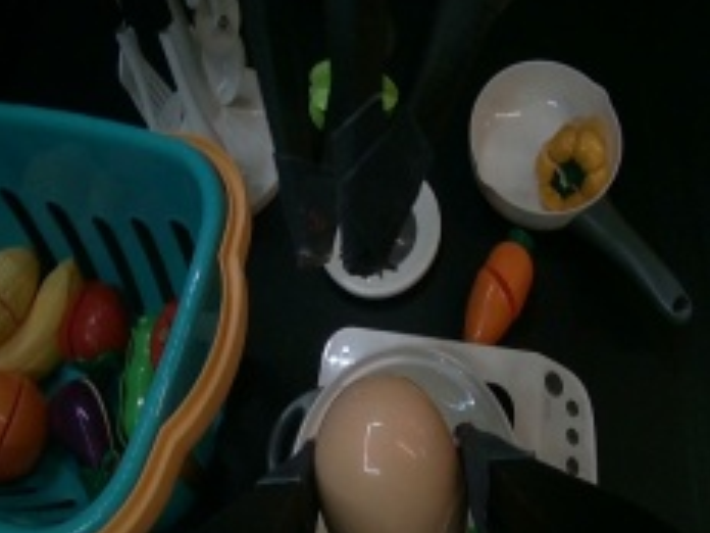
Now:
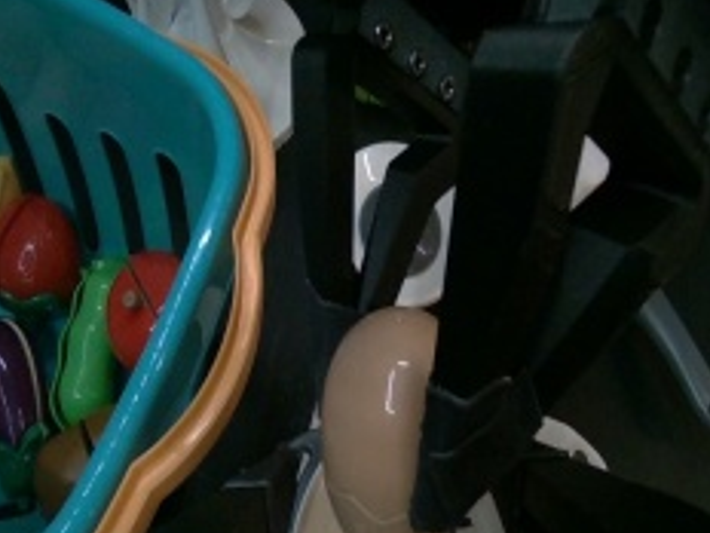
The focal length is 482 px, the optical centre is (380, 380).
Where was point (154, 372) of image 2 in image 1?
[173, 363]
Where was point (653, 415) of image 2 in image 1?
[631, 329]
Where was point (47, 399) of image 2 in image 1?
[115, 430]
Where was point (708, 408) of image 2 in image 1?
[672, 306]
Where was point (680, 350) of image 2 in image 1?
[640, 262]
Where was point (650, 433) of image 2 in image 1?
[629, 346]
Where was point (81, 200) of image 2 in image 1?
[125, 277]
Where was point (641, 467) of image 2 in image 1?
[623, 377]
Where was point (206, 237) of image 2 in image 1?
[200, 263]
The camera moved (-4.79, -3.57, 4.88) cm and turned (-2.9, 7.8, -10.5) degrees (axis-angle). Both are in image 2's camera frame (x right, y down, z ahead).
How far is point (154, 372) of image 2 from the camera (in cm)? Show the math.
Match in image 1: (173, 363)
Lens distortion: small
Without the rotation = (173, 363) rotated by (2.9, -7.8, 10.5) degrees = (99, 290)
Disparity in y = 290 - 372 = -82 px
Pixels from centre = 290 - 380 = -90 px
Depth = (focal length * move down - pixels from centre * move ahead) / disparity = (482 * (-3.57) - (-90) * 4.88) / (-82) = (-1720.74 - (-439.2)) / (-82) = -1281.54 / (-82) = 15.6 cm
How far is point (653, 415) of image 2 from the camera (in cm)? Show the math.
Match in image 1: (631, 329)
Lens distortion: small, but non-square pixels can throw off triangulation
Estimated depth ~ 33.5 cm
